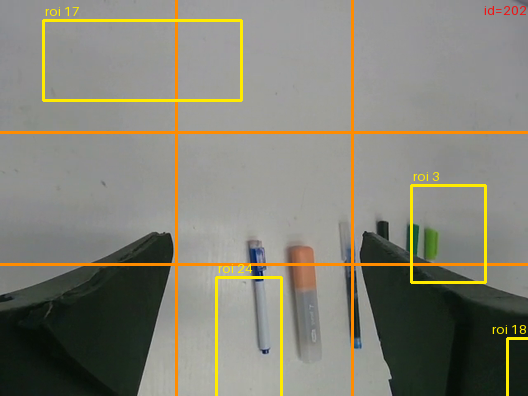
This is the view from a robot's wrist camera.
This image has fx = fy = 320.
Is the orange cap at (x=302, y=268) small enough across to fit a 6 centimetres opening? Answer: yes
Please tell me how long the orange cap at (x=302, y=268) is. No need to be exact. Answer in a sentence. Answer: It's about 4 centimetres long.
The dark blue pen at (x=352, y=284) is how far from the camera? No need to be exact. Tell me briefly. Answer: Depth: 37 centimetres.
